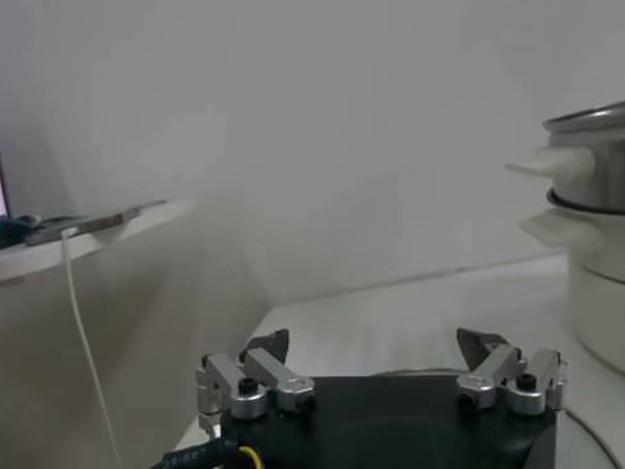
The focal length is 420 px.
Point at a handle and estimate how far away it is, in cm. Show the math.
Position in the image: (561, 232)
Endpoints: (556, 246), (567, 217)
Apparent span = sqrt((567 - 556)^2 + (246 - 217)^2) = 31 px
Physical span ≈ 2.6 cm
Depth = focal length * physical span / apparent span = 420 * 2.6 / 31 = 35.2 cm
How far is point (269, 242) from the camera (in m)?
0.722
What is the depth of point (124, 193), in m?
0.726
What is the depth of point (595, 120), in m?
0.301
